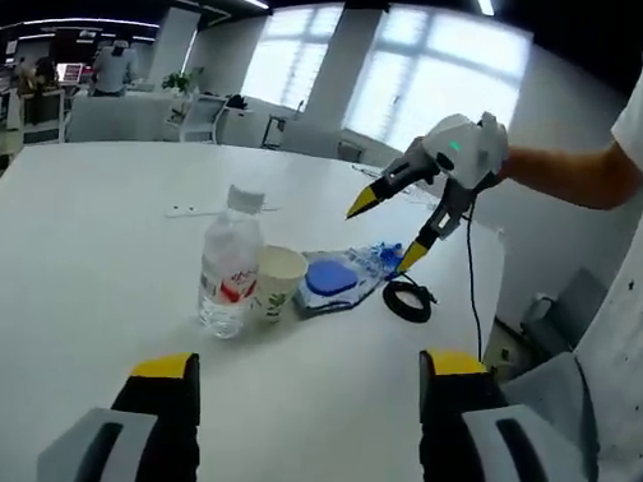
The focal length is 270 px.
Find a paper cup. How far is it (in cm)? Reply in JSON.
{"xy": [277, 282], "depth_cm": 29.9}
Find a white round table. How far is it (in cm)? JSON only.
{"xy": [86, 265], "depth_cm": 28.0}
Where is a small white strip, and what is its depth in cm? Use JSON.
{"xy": [189, 211], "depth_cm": 50.9}
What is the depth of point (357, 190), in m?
1.12
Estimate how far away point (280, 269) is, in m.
0.31
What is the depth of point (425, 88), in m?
2.25
